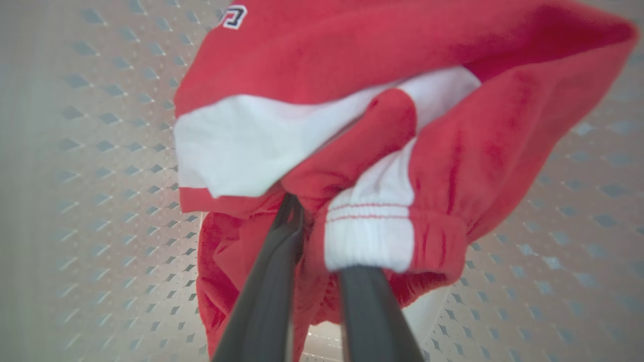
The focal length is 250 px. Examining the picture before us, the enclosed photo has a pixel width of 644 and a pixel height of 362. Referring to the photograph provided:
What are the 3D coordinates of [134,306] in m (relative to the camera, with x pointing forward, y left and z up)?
(0.146, 0.116, -0.082)

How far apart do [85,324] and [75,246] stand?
0.043 metres

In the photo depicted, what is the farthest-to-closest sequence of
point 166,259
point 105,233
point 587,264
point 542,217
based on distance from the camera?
point 166,259 > point 105,233 > point 542,217 > point 587,264

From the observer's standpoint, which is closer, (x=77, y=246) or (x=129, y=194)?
(x=77, y=246)

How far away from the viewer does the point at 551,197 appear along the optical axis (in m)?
0.103

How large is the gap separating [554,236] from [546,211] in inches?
0.43

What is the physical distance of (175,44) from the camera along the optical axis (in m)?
0.140

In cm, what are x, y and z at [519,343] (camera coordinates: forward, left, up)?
(10.5, -8.8, -7.6)

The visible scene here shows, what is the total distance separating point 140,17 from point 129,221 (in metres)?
0.112

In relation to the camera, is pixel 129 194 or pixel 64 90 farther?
pixel 129 194

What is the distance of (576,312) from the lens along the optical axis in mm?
86

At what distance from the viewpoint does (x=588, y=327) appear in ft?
0.266

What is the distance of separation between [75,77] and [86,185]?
51 mm

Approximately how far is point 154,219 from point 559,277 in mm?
217

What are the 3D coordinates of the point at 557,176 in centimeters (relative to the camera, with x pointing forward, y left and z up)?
(10.1, -9.9, -0.1)

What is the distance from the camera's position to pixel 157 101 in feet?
0.467

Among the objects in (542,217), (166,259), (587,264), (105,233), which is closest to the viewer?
(587,264)

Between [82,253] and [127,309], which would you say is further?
[127,309]

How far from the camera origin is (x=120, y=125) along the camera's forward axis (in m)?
0.126

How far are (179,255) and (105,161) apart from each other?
0.295ft

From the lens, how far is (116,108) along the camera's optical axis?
4.81 inches

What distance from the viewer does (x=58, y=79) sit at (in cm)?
9.5

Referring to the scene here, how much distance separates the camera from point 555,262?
97mm
